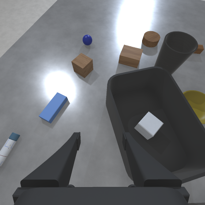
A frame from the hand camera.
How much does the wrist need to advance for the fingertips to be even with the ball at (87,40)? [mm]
about 323 mm
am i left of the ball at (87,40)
no
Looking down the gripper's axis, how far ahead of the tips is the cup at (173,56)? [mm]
about 181 mm
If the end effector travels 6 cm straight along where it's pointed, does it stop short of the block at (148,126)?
yes
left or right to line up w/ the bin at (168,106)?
right
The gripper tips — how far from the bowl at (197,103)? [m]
about 0.322 m
